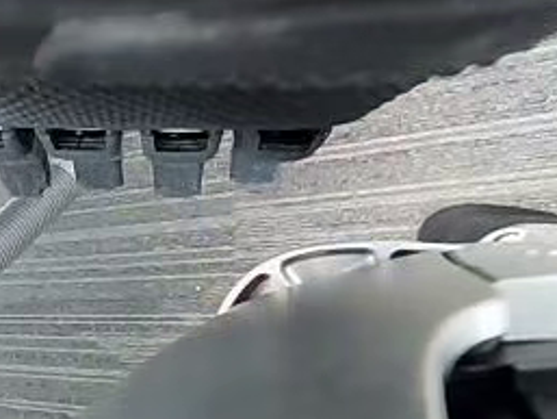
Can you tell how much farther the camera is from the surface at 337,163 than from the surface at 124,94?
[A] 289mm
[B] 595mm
B
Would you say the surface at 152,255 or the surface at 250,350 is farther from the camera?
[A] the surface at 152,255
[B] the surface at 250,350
A
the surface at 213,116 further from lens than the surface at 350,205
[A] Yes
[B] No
B
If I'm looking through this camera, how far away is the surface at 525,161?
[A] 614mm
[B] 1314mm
A
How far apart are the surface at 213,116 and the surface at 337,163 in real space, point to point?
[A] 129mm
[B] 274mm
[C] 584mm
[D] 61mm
C
